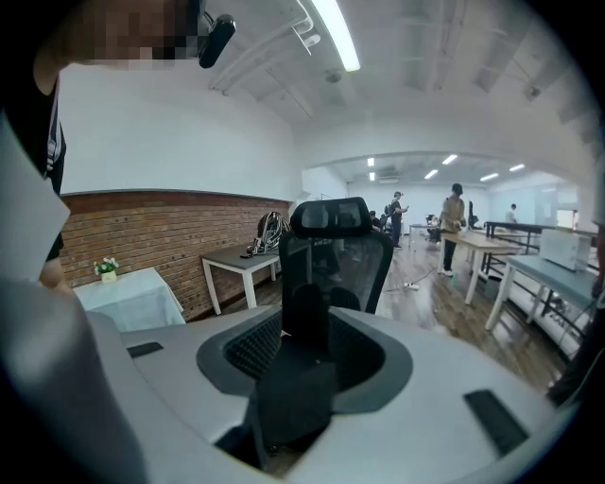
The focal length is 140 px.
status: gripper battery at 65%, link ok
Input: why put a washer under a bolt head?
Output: It spreads the clamping load and protects the surface underneath.
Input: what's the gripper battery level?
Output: 65%
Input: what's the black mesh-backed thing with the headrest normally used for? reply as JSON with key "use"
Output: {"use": "sitting"}
Input: From the camera's viewpoint, is the point at (337, 292) closer in than the point at (223, 169)? Answer yes or no.
Output: Yes
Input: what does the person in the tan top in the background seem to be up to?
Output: standing at a table, apparently working
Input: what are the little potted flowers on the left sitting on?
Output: They are on a table covered with a pale cloth.
Input: Tell me the distance from the viewpoint to the chair at (336, 254). Measure in centimetres.
Output: 61.1
